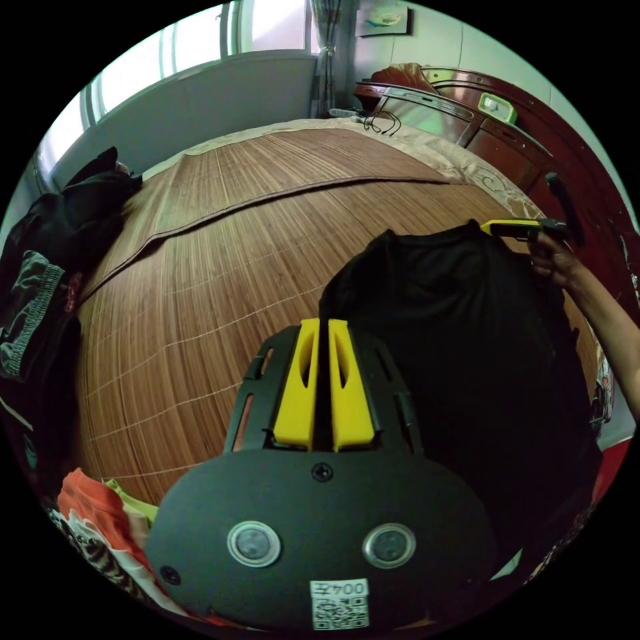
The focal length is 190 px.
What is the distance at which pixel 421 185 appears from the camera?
340 millimetres

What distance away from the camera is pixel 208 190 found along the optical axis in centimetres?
29.5

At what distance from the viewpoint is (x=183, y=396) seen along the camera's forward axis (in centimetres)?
14.7

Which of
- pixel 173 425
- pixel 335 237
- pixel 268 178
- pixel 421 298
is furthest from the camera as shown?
pixel 268 178

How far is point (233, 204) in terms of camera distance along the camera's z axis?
0.264 m

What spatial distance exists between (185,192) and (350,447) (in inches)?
21.18

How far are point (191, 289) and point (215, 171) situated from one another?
0.414 metres

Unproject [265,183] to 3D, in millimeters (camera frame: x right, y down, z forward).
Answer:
(-108, -275, 295)

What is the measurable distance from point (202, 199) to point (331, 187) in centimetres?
25.6

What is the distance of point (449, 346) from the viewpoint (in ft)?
0.576

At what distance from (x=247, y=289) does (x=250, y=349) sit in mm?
70

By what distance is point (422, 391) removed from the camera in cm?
15.7

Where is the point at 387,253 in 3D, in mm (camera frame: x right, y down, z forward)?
(78, -85, 206)

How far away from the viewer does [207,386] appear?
154 mm

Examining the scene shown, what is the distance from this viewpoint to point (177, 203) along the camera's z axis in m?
0.276

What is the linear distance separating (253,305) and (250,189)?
0.854 ft

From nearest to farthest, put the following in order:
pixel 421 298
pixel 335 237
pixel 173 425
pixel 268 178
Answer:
pixel 173 425, pixel 421 298, pixel 335 237, pixel 268 178

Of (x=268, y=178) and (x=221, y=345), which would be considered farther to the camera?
(x=268, y=178)

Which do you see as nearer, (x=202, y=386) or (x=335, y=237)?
(x=202, y=386)

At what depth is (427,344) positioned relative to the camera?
0.578 ft

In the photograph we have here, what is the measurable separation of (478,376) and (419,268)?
5.91 inches

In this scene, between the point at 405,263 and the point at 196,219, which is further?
the point at 196,219

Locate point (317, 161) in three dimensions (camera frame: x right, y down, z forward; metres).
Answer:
(-0.009, -0.399, 0.352)
